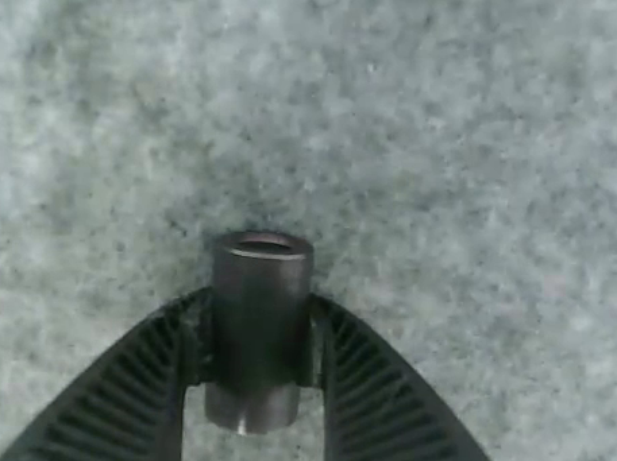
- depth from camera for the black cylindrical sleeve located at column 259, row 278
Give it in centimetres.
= 10.6
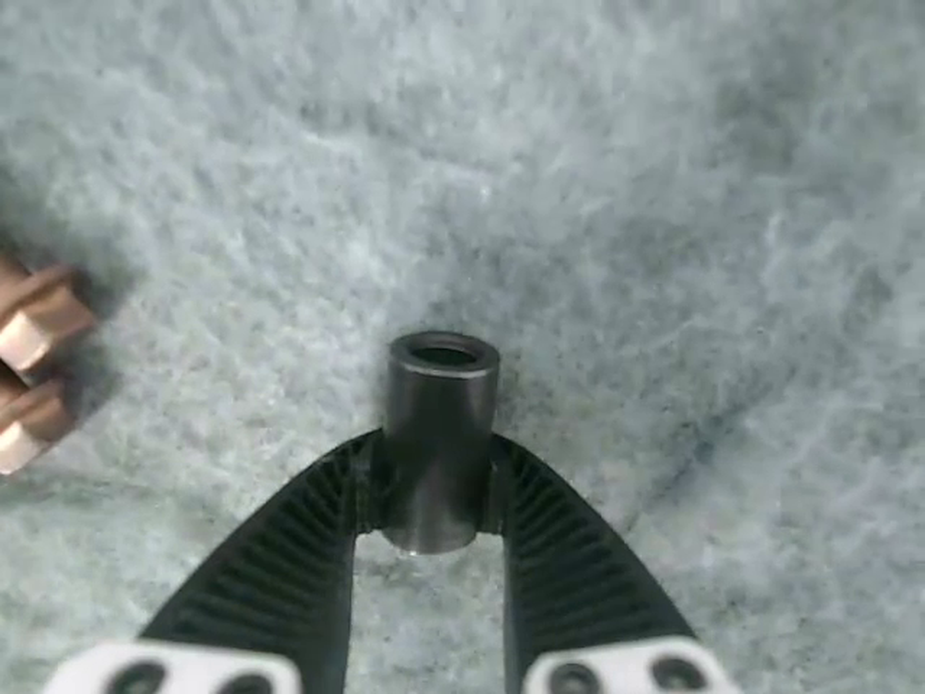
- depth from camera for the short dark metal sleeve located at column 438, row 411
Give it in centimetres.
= 10.1
